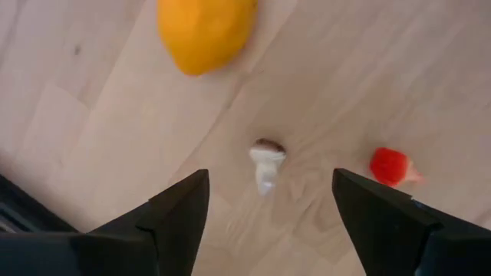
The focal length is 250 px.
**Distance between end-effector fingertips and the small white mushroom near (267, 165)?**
7.8 cm

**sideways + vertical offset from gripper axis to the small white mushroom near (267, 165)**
0.5 cm right, then 2.7 cm down

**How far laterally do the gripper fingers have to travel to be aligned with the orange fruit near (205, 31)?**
3.2 cm left

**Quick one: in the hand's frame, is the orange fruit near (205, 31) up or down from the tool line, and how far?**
6.5 cm up

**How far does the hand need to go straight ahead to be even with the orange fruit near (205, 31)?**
4.4 cm

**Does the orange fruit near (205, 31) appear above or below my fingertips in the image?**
above

